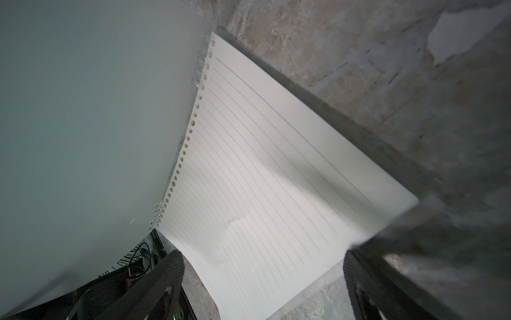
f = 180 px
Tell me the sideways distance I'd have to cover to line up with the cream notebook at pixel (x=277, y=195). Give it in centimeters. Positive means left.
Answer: -1.3
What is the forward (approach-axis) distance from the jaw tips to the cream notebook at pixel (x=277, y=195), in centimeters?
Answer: 3.8
